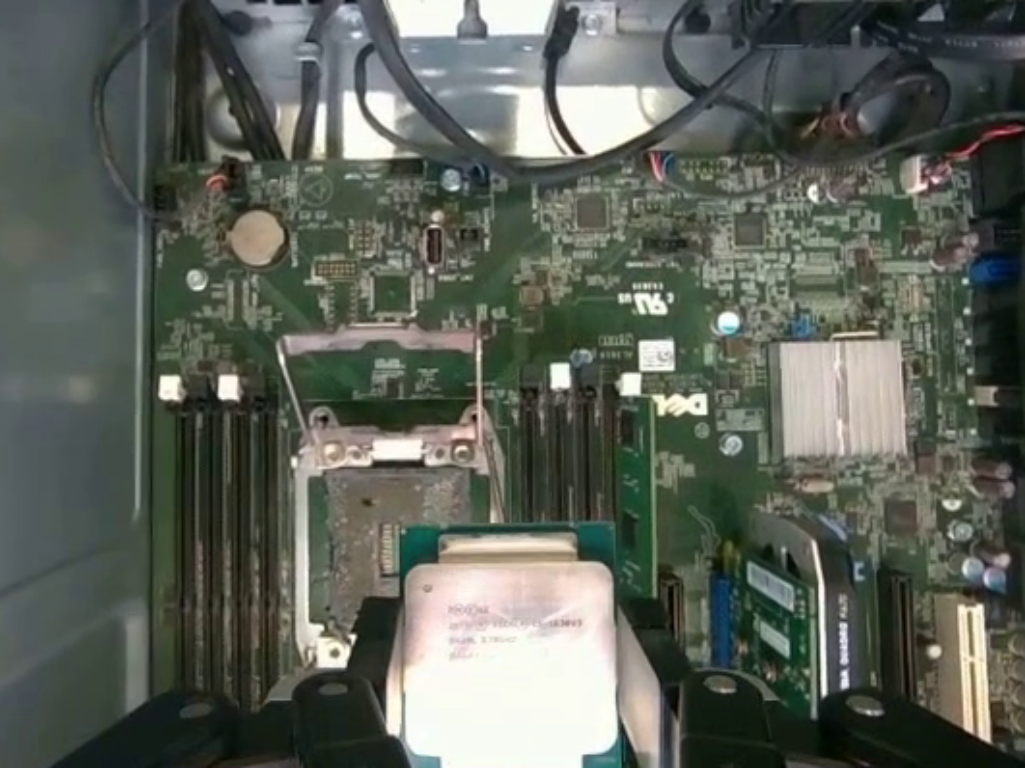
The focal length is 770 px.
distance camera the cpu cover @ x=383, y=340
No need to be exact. 28 cm.
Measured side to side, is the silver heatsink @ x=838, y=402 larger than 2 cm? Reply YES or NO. YES.
